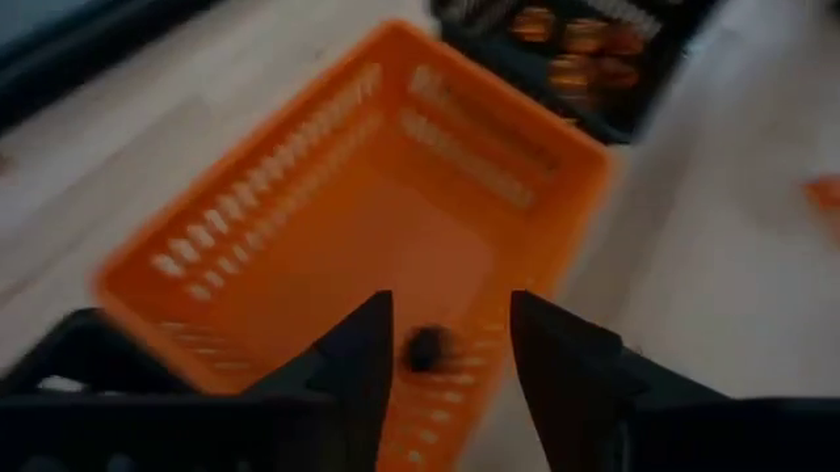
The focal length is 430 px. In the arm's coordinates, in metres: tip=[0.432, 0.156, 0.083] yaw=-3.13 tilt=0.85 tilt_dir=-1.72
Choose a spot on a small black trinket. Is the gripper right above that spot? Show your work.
Small black trinket: pixel (423, 350)
Where the gripper would land: (421, 364)
Gap right in the image ~ 0.001 m
Gap up in the image ~ 0.005 m
Image right, in the arm's axes = (cos(yaw), sin(yaw)) = (cos(-3.13), sin(-3.13)) = (-1.000, -0.012)
Image up, in the arm's axes = (-sin(yaw), cos(yaw)) = (0.012, -1.000)
Move = gap right * image right + gap up * image up = 0.001 * (-1.000, -0.012) + 0.005 * (0.012, -1.000) = (-0.001, -0.005) m
Target = tip + move = (0.432, 0.156) + (-0.001, -0.005) = (0.431, 0.151) m
Distance to move = sqrt((-0.001)**2 + (-0.005)**2) = 0.005 m
Lined up (within 0.02 m)? 0.005 < 0.02, so yes
